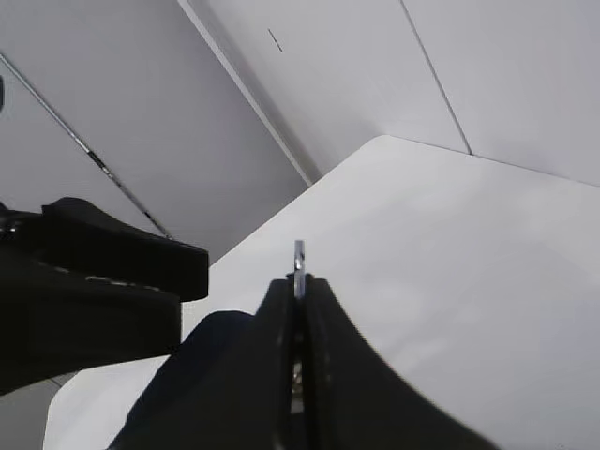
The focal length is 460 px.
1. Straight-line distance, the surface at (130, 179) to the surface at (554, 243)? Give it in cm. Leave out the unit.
88.8
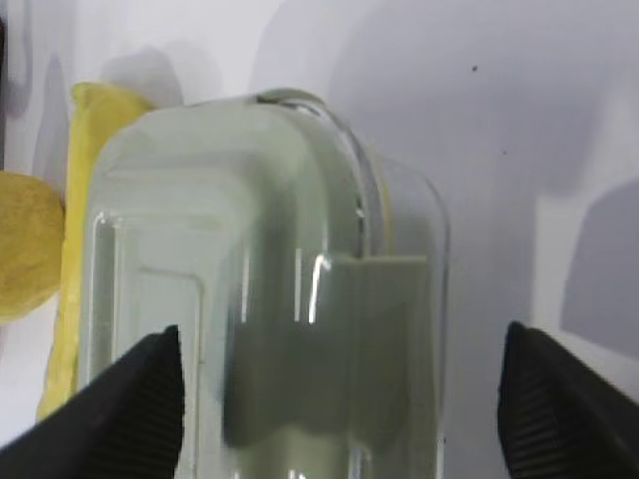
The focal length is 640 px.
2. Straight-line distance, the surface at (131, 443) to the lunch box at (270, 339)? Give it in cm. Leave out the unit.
3.0
